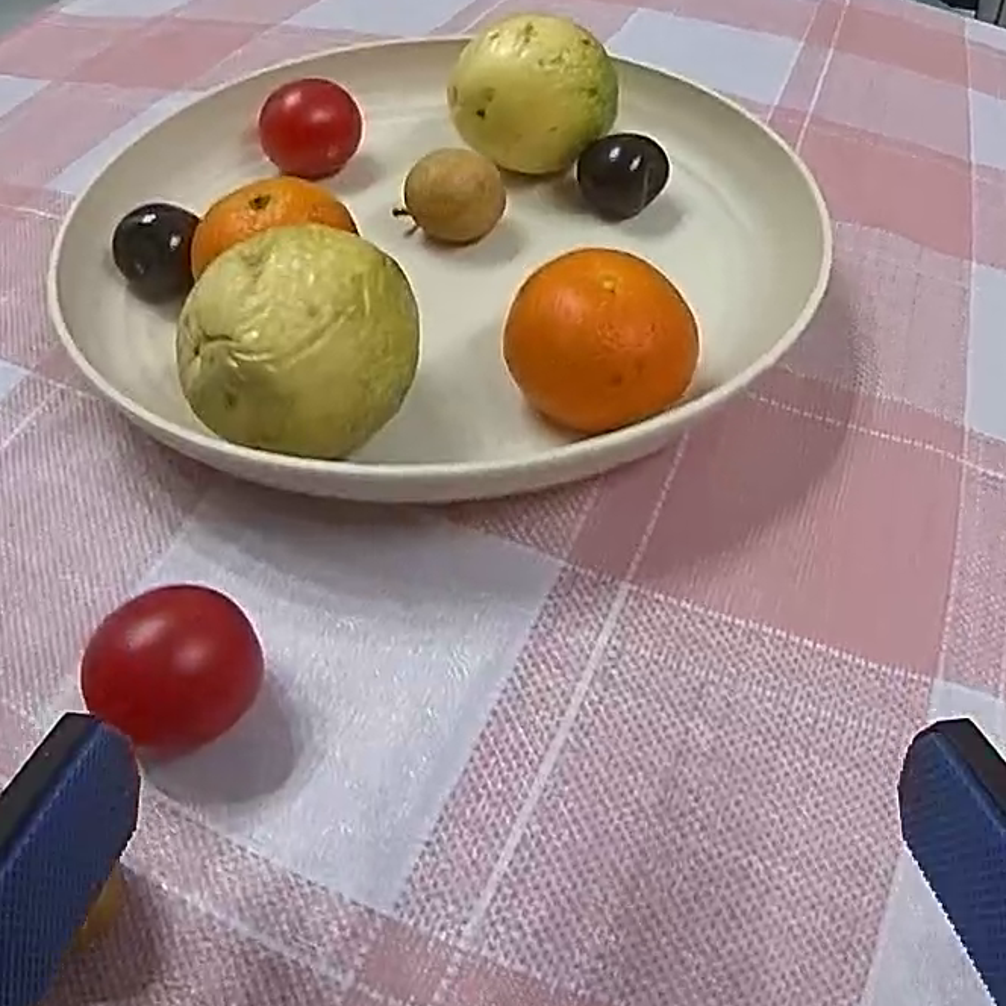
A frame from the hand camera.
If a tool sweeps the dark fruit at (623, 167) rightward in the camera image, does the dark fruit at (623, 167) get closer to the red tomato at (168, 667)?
no
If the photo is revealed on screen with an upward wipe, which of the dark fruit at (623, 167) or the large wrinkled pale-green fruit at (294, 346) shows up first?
the large wrinkled pale-green fruit
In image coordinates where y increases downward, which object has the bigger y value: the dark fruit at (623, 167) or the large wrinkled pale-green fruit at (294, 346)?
the large wrinkled pale-green fruit
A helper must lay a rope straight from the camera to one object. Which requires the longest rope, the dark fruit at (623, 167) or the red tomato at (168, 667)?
the dark fruit
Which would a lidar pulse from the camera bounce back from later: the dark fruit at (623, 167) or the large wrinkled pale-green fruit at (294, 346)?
the dark fruit
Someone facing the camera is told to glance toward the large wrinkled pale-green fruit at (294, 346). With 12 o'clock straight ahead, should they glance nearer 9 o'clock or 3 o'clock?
3 o'clock
